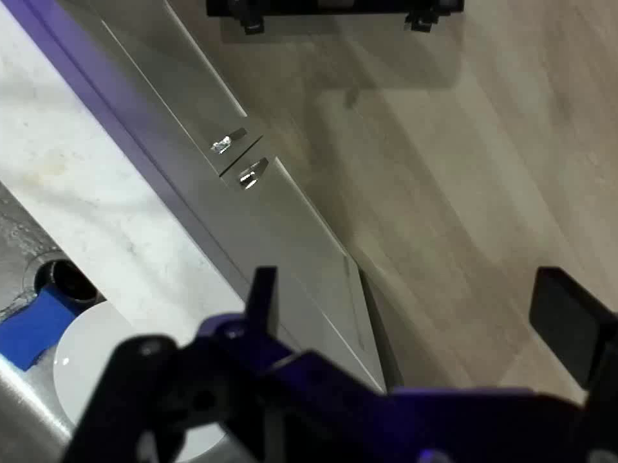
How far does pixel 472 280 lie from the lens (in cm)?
142.9

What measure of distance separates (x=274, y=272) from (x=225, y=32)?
1.212 metres

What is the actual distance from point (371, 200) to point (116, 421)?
51.23 inches

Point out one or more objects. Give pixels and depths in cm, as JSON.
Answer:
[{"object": "dark round drain", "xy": [71, 283], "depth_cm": 69.4}]

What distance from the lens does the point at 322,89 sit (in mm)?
1268

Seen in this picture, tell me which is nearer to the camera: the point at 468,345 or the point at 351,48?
the point at 351,48

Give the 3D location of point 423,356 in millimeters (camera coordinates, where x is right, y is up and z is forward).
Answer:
(370, -403, 1512)

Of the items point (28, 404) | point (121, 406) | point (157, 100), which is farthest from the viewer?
point (28, 404)

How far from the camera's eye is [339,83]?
4.143 ft

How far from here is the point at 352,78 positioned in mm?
1259

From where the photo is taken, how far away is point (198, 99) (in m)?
0.825

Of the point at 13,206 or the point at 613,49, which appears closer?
the point at 13,206

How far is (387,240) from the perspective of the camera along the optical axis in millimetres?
1402

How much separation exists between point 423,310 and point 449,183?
0.406 m

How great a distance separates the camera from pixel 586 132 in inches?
50.84

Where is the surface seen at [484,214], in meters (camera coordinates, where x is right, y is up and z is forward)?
(0.511, 0.050, 1.368)

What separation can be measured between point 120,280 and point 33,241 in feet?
1.147

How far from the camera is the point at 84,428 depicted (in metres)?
0.085
